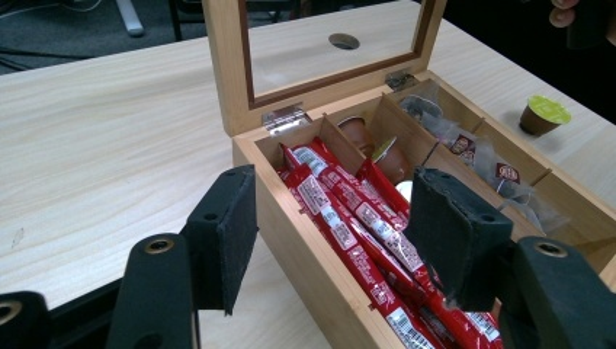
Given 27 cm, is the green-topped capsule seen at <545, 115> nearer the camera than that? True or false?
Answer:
False
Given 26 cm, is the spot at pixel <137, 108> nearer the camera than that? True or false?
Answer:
False
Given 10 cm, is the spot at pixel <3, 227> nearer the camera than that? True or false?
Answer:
False
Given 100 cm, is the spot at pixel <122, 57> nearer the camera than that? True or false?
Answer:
True
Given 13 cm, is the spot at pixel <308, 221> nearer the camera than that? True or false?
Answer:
False
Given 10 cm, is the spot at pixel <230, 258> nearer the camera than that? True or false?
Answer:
True
